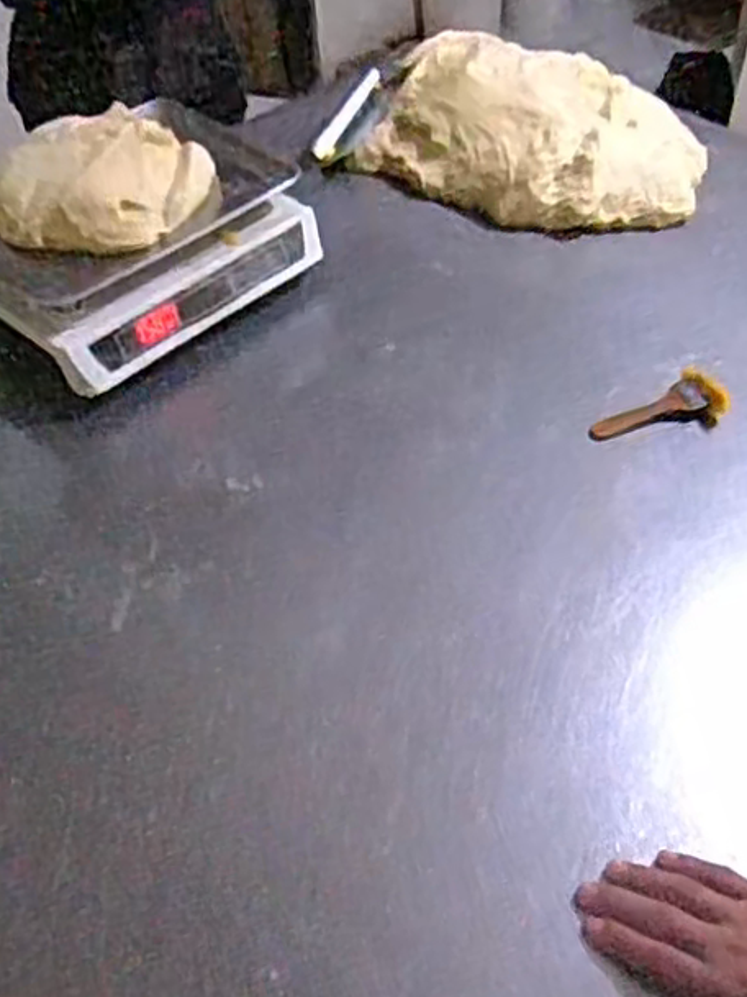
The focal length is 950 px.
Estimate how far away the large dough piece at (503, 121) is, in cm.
109.4
